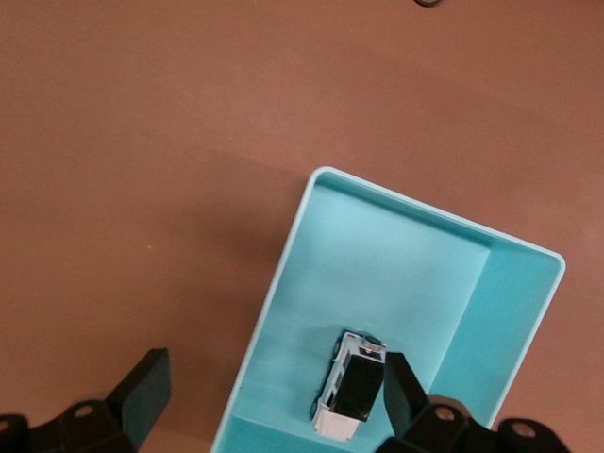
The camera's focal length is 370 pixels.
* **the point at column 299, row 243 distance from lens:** 40.7 centimetres.
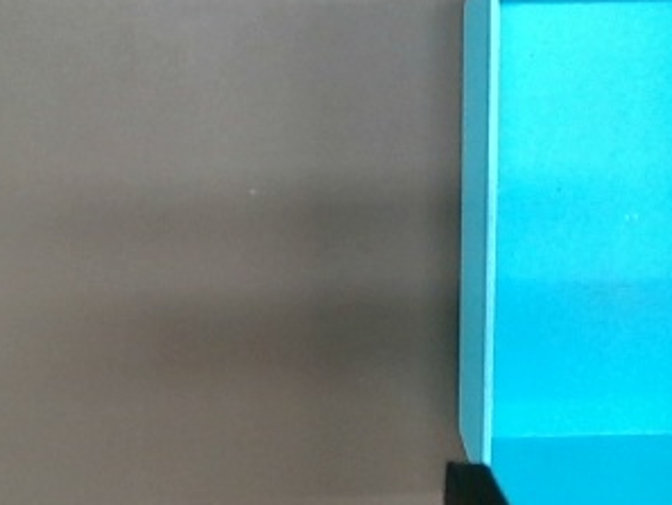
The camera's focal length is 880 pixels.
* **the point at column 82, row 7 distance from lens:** 53.4 centimetres.
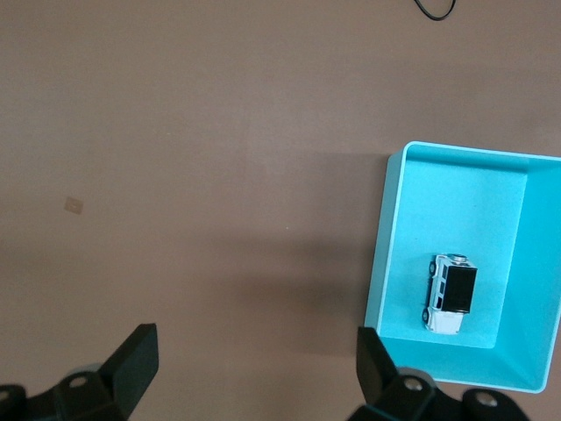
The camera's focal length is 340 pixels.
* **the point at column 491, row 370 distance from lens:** 48.8 centimetres.
